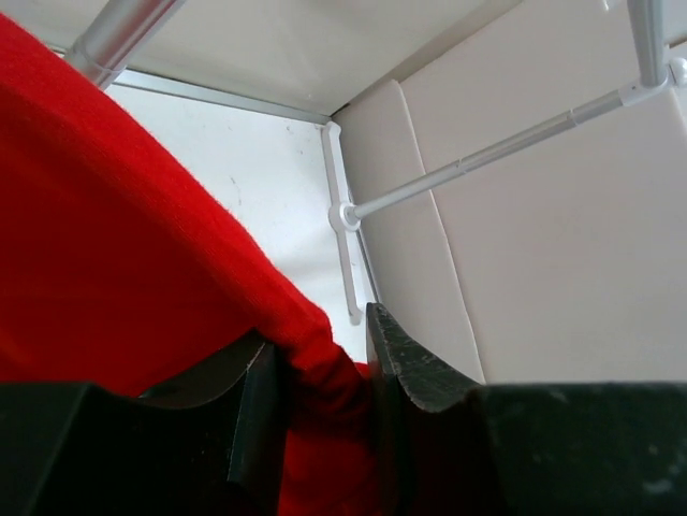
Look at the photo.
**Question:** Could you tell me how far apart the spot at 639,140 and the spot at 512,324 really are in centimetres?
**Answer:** 33.4 centimeters.

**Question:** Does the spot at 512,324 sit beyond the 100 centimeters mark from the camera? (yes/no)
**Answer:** No.

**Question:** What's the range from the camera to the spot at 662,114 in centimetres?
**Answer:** 57.4 centimeters.

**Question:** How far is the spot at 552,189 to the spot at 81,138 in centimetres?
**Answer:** 68.7 centimeters.

